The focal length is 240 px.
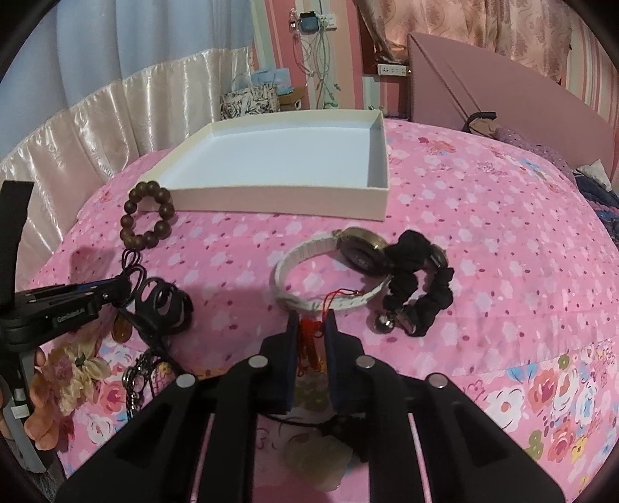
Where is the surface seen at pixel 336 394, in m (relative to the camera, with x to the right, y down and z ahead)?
(0.008, 0.043, 0.063)

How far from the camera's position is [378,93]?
1.003 m

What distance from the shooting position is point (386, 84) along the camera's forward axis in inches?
37.68

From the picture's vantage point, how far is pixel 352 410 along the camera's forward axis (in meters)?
0.061

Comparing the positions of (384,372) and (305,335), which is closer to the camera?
(384,372)

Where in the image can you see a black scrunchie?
[422,283]

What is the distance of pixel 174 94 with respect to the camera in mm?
519

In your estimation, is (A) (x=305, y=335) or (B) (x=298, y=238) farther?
(B) (x=298, y=238)

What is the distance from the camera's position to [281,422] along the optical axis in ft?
0.355

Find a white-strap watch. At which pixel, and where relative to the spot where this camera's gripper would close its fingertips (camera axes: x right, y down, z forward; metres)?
[333,271], offset (0.016, -0.023, 0.048)

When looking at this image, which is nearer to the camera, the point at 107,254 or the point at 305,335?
the point at 305,335

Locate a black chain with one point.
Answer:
(139, 375)

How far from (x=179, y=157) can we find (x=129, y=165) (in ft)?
0.808

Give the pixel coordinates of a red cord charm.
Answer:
(310, 341)

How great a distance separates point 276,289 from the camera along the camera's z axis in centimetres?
14.7

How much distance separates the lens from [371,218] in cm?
20.6

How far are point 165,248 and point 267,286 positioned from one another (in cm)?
13.2

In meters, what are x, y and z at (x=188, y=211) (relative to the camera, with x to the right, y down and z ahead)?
(-0.145, -0.051, 0.257)

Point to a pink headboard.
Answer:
[503,85]

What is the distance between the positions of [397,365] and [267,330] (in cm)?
8.6

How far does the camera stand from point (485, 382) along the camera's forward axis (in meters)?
0.102

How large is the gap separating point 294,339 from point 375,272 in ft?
0.288
